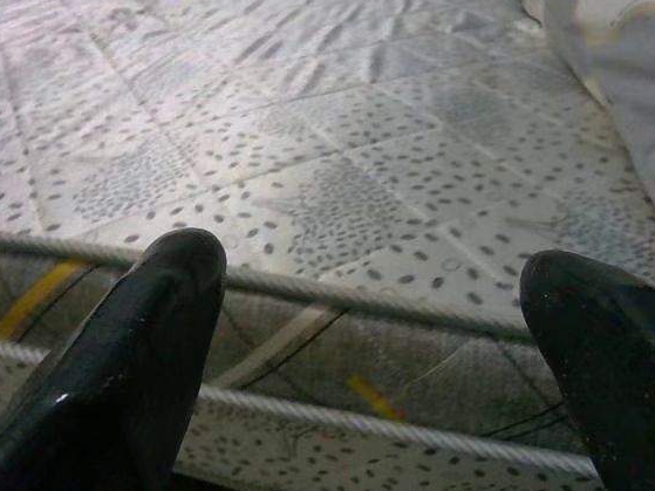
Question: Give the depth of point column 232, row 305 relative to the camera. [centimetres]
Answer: Seen from the camera, point column 232, row 305 lies at a depth of 25.6cm.

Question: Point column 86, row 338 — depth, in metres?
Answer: Point column 86, row 338 lies at roughly 0.064m from the camera.

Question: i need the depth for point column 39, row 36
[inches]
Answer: Point column 39, row 36 sits 23.9in from the camera.

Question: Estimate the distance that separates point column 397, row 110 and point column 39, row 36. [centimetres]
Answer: From point column 397, row 110 to point column 39, row 36 it is 48.9cm.

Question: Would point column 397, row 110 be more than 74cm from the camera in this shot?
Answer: Nope.

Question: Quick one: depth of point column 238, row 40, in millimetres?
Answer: Looking through the camera, point column 238, row 40 is about 575mm away.

